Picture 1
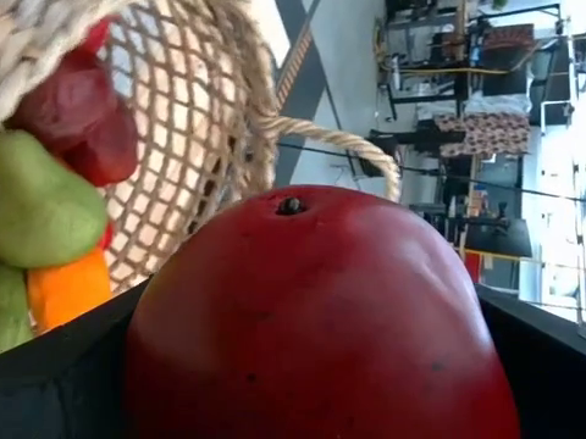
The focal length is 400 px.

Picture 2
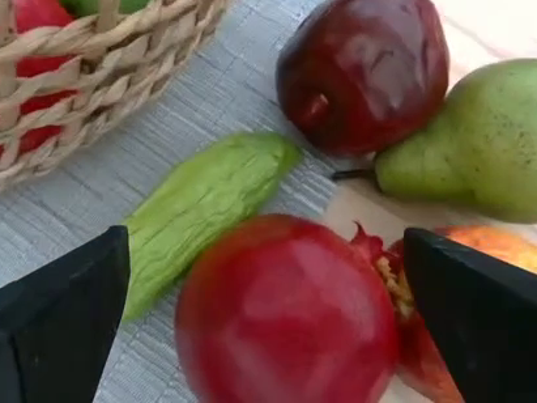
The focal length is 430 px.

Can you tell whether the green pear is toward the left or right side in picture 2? right
